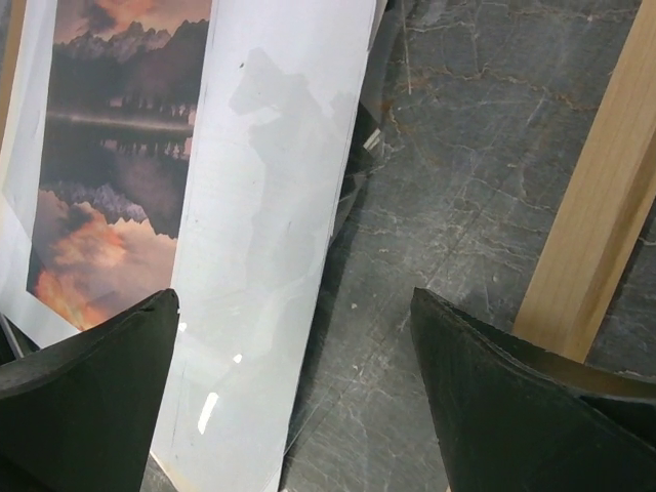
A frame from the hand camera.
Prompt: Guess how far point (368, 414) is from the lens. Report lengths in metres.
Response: About 0.186 metres.

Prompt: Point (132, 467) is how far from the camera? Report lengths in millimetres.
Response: Around 107 millimetres.

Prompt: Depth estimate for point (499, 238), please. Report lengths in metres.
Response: 0.164 metres, roughly.

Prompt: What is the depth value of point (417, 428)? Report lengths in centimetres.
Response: That's 17.5 centimetres.

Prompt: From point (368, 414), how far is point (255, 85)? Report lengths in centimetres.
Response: 15.9 centimetres

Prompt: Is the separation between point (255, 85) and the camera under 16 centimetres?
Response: Nope

